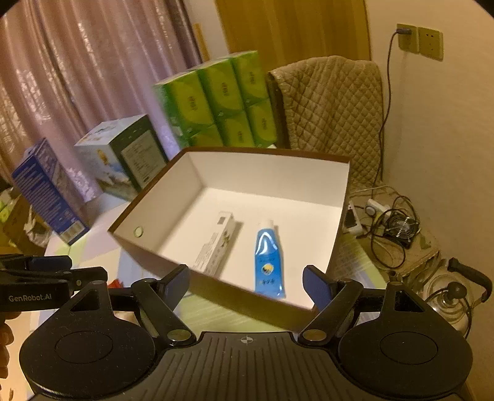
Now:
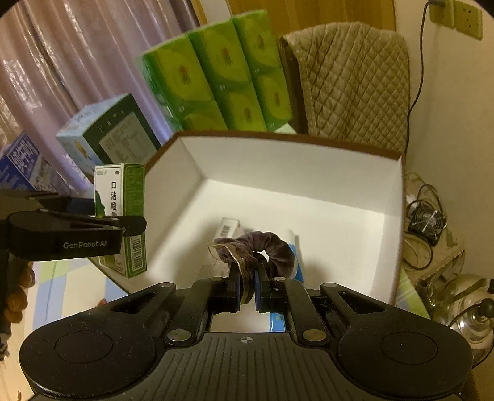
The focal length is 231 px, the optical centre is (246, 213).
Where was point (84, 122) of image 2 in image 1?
[107, 135]
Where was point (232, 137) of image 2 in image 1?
[228, 151]
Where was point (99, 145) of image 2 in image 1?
[121, 154]
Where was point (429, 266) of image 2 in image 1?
[402, 265]
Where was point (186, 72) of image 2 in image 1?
[194, 101]
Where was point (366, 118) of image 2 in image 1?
[342, 139]
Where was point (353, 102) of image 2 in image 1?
[330, 125]
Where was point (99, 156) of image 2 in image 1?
[121, 163]
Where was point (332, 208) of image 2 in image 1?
[305, 206]
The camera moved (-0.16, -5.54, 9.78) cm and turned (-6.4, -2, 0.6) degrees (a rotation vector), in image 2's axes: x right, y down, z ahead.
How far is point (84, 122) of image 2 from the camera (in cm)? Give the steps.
Match in image 1: (107, 135)
Lens distortion: too large to triangulate
Estimated depth ≈ 33.7 cm
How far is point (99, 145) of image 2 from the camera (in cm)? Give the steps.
Match in image 1: (121, 154)
Lens distortion: too large to triangulate
Estimated depth ≈ 33.3 cm
